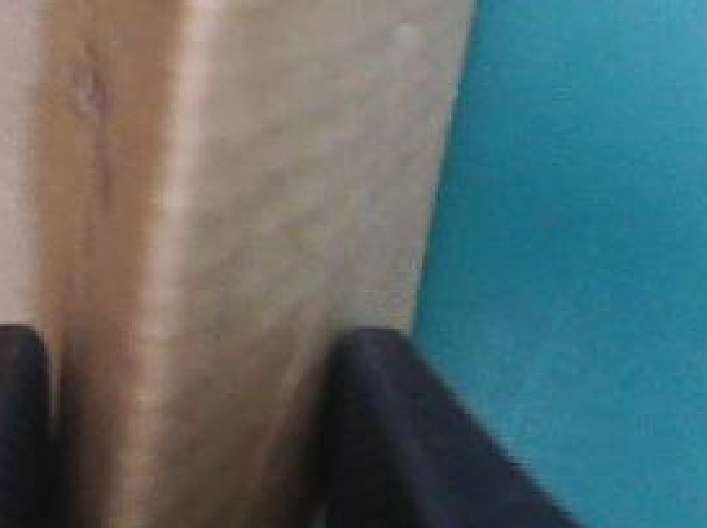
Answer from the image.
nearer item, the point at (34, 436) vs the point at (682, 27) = point at (34, 436)
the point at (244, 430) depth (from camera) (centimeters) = 11
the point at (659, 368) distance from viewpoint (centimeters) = 19
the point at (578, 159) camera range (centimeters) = 18
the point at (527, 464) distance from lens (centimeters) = 19
